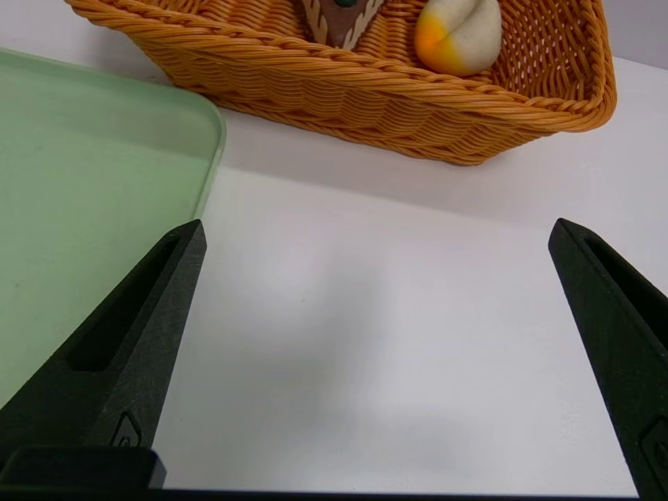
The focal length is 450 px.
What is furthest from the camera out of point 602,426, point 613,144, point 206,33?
point 613,144

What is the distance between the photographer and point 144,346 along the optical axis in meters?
0.081

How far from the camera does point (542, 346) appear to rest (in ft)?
0.874

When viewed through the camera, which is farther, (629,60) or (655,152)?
(629,60)

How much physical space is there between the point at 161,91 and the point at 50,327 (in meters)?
0.159

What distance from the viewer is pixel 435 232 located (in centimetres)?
29.1

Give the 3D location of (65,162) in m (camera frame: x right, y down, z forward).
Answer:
(-0.159, -0.052, 0.267)

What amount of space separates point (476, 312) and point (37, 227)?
254 millimetres

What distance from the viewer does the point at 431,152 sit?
30.4 centimetres

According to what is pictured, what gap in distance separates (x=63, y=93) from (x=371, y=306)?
0.779 ft

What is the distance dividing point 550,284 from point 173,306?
0.257 metres

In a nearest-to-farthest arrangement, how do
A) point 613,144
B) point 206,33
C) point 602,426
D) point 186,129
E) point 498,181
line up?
point 206,33 → point 602,426 → point 186,129 → point 498,181 → point 613,144

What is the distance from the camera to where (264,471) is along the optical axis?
8.41 inches

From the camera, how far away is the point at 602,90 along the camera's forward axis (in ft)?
0.792

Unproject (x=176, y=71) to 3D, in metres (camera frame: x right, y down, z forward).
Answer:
(-0.095, -0.108, 0.271)

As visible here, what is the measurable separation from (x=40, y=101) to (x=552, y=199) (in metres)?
0.346

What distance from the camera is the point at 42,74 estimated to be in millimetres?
290

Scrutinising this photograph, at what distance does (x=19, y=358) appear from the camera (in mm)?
217

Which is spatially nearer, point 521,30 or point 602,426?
point 602,426

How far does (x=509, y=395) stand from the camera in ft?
0.818

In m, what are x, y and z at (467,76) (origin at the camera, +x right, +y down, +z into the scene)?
(0.102, -0.132, 0.342)

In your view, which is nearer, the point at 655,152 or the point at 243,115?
the point at 243,115

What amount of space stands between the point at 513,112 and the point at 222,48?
14.8 cm
